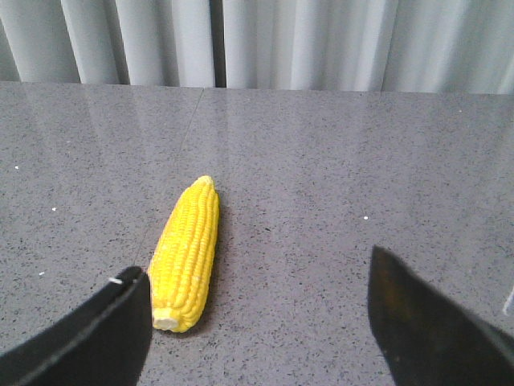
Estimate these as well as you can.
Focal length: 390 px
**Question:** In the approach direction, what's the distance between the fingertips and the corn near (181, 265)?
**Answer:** about 166 millimeters

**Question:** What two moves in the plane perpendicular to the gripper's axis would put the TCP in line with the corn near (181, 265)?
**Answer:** left: 61 millimeters, then down: 96 millimeters

